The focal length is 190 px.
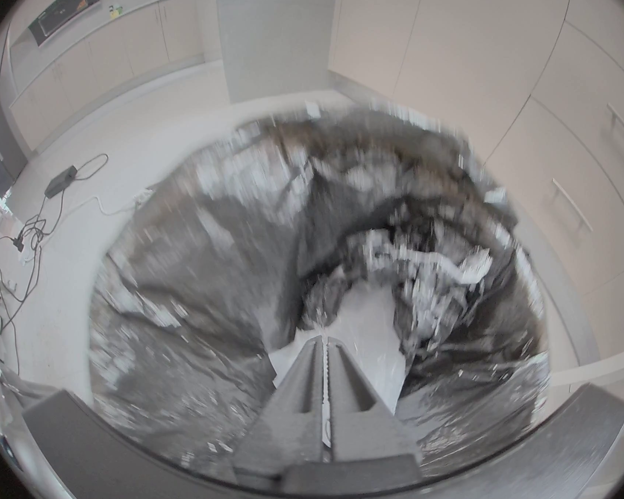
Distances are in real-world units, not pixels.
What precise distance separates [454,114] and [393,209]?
0.538m

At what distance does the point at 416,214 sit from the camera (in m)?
0.108

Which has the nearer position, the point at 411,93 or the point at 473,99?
the point at 473,99

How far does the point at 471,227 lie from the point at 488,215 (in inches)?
0.49

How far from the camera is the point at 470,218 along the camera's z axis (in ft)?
0.301

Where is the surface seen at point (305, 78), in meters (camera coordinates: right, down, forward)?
(-0.040, -0.772, 0.670)

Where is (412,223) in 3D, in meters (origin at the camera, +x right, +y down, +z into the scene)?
(0.064, -0.016, 0.110)

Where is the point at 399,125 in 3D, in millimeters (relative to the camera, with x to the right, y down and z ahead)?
(42, -60, 76)

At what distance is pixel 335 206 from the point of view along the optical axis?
10.0 cm

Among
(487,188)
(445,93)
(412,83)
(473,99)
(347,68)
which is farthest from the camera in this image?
(347,68)

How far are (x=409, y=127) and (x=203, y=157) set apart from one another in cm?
9.8

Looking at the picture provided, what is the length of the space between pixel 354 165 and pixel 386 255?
5.2 centimetres

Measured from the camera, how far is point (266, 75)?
0.594m

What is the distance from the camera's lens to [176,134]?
539 millimetres

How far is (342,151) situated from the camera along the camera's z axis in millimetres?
88

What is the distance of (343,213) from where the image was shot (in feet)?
0.336

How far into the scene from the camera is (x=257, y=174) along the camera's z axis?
0.077m

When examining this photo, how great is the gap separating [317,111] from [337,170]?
3.1 cm

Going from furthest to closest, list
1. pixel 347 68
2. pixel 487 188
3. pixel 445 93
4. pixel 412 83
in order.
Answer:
1. pixel 347 68
2. pixel 412 83
3. pixel 445 93
4. pixel 487 188

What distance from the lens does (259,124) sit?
0.079 m

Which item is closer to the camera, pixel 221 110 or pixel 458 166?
pixel 458 166

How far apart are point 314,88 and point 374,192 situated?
0.976 m
